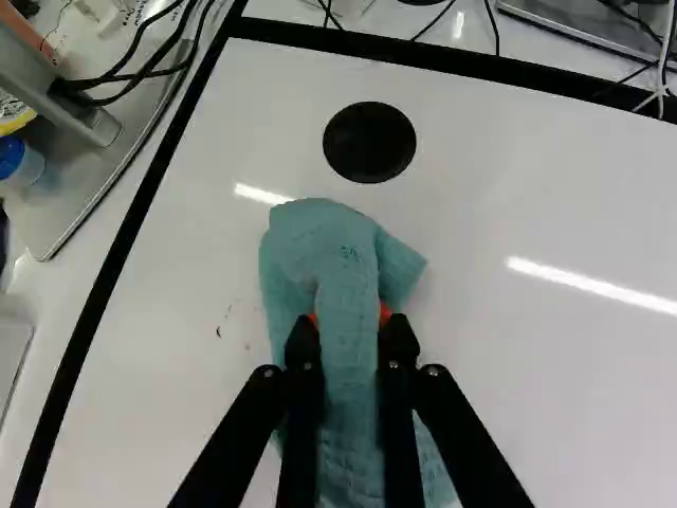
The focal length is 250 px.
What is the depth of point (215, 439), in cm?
9.4
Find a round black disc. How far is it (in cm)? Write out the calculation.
Position in the image: (369, 142)
Endpoints: (323, 142), (416, 142)
Span in pixels = 416 - 323 = 93 px
Actual span ~ 8.9 cm
Distance from the camera = focal length * actual span / span in pixels = 250 * 8.9 / 93 = 23.9 cm
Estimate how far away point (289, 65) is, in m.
0.27
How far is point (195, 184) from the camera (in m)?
0.24
